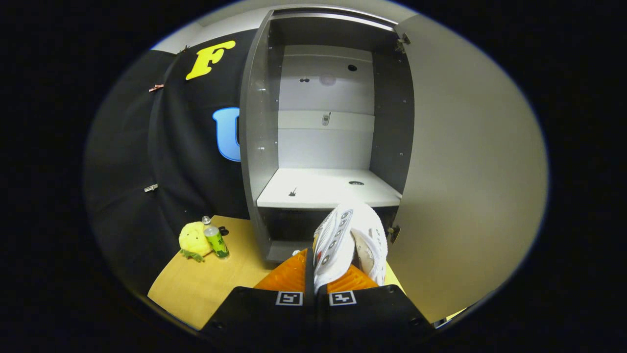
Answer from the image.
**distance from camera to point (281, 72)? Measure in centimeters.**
~45 cm.

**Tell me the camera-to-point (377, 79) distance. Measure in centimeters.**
~44 cm.

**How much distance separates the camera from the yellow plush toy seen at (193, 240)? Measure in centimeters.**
~42 cm.

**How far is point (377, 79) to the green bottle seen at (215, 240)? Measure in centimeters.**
~85 cm.

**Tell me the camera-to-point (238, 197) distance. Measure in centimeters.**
~71 cm.

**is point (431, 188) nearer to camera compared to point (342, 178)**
Yes.

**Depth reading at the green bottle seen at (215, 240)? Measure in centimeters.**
~42 cm.

